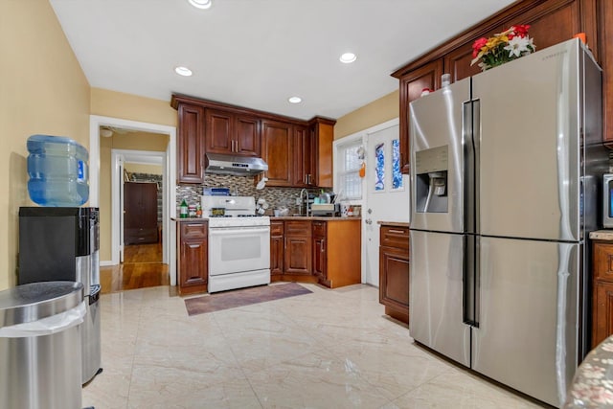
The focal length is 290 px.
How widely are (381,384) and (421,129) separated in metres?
1.65

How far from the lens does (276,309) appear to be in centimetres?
287

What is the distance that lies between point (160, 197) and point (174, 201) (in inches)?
214

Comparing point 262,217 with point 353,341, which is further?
point 262,217

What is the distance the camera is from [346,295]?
11.1 feet

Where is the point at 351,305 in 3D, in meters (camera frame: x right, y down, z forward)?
(0.47, 1.06, 3.03)

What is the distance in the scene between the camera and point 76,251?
1.51 metres

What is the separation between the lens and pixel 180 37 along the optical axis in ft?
7.80

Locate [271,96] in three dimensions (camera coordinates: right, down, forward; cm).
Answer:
(-44, -136, 361)

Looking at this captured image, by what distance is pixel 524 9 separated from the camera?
1924 millimetres

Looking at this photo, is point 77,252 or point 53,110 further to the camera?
point 53,110

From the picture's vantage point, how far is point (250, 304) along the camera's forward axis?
3.04 metres

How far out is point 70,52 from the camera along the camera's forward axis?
2.53m

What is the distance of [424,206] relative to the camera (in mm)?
2055

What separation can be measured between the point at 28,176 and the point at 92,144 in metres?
1.84

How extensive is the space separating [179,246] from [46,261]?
1.79 meters

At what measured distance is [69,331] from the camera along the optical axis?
114 centimetres

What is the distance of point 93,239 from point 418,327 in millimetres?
2204

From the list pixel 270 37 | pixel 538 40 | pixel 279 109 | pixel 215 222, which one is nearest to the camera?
pixel 538 40

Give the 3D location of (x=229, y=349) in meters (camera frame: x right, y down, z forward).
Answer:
(-0.55, 1.04, 2.07)

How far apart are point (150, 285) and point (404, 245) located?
323 cm

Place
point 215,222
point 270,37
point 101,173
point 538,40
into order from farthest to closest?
point 101,173 → point 215,222 → point 270,37 → point 538,40
